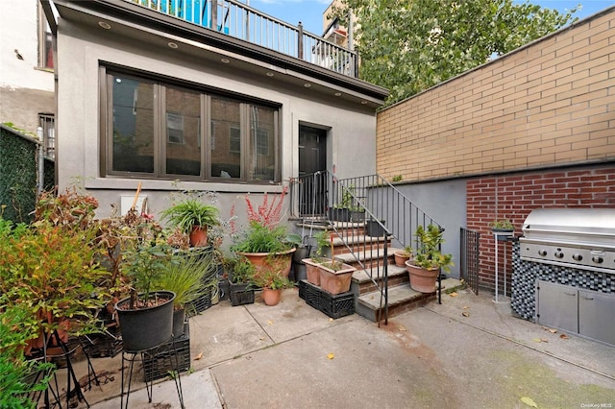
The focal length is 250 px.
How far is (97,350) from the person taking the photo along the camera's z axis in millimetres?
2289

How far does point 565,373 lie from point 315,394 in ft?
6.59

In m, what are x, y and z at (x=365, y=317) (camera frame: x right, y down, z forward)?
(0.69, 1.34, 3.01)

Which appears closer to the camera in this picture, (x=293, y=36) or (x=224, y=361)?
(x=224, y=361)

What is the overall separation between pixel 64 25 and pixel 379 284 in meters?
5.29

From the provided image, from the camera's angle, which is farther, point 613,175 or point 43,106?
point 43,106

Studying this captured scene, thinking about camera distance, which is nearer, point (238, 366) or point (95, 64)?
point (238, 366)

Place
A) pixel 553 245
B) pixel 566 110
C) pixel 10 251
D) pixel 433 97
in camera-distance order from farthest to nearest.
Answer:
pixel 433 97
pixel 566 110
pixel 553 245
pixel 10 251

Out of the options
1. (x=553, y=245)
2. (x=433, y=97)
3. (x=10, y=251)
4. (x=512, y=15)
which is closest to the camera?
(x=10, y=251)

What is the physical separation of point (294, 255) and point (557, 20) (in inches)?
445

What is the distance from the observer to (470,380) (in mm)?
1976

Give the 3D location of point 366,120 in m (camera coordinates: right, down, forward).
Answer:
(1.40, -1.99, 6.01)

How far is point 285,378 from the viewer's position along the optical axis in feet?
6.51

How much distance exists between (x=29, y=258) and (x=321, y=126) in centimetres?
482

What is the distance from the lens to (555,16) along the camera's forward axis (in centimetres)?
798

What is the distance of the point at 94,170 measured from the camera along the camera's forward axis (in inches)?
133

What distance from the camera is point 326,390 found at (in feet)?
6.15

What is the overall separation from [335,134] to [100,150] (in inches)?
162

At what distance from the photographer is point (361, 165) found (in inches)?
233

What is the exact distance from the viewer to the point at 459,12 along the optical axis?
23.6 ft

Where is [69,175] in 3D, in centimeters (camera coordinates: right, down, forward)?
(-305, -38, 326)

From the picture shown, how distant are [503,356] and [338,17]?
11055mm

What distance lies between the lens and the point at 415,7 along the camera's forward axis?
7.21 meters
